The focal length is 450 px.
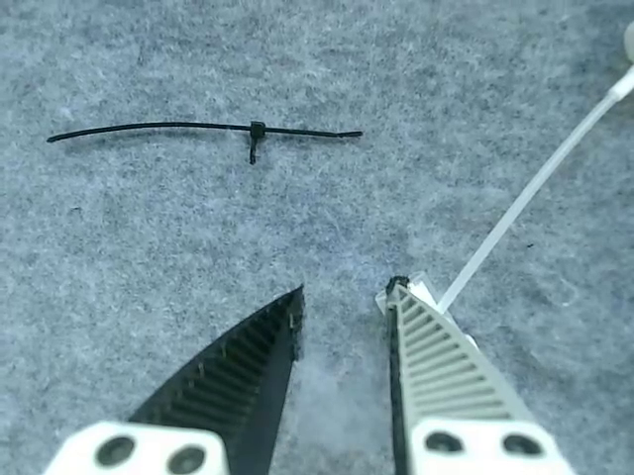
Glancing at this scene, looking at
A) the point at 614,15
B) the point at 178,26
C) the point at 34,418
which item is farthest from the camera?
the point at 34,418

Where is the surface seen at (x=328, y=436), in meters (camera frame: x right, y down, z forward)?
(0.004, 0.069, 0.156)

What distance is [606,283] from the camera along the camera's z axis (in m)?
0.139

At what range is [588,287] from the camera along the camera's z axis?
0.458 ft

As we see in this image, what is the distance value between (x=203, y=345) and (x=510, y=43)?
142 millimetres

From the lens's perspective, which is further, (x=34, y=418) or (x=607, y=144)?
(x=34, y=418)

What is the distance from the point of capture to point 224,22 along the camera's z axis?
0.494 feet

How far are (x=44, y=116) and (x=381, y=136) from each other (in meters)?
0.122

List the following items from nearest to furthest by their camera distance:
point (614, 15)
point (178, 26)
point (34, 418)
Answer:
point (614, 15) < point (178, 26) < point (34, 418)

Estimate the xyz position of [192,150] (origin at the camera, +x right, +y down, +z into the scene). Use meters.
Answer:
(-0.043, -0.030, 0.156)

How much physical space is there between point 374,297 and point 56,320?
0.391ft

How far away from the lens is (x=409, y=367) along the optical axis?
0.097 meters

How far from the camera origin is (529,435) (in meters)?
0.073

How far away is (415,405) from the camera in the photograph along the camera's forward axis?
0.282ft

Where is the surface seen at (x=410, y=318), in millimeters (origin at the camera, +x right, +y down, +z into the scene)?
(24, 21, 116)

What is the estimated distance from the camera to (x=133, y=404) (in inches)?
6.59

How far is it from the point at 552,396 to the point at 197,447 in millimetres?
119

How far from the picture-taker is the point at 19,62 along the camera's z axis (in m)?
0.163

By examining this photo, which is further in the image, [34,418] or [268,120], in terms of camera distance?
[34,418]

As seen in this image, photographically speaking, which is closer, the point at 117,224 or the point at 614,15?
the point at 614,15

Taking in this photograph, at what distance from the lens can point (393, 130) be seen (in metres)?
0.145

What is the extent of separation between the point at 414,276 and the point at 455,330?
0.041 metres
